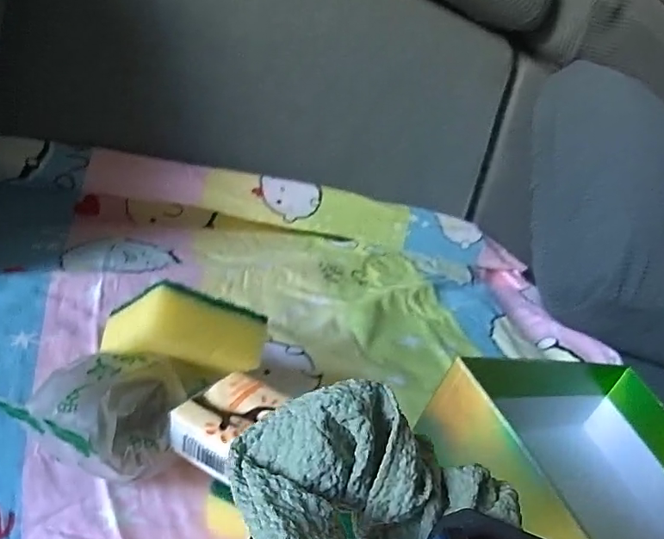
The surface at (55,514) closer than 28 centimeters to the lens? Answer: Yep.
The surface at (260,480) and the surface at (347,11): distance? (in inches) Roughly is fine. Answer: The distance separating the surface at (260,480) and the surface at (347,11) is roughly 22 inches.
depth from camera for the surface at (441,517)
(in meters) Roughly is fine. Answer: From where the picture was taken, the surface at (441,517) is about 0.12 meters away.
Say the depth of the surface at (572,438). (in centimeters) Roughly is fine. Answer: The z-distance from the camera to the surface at (572,438) is 38 centimeters.
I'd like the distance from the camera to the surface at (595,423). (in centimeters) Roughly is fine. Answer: The surface at (595,423) appears at a camera distance of 39 centimeters.
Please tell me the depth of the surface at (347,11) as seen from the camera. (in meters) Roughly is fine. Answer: From the viewpoint of this photo, the surface at (347,11) is 0.55 meters away.
